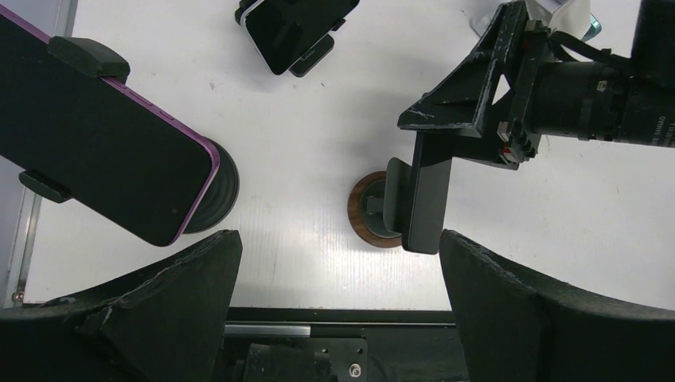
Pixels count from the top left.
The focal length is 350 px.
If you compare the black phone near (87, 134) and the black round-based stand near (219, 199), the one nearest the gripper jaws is the black phone.
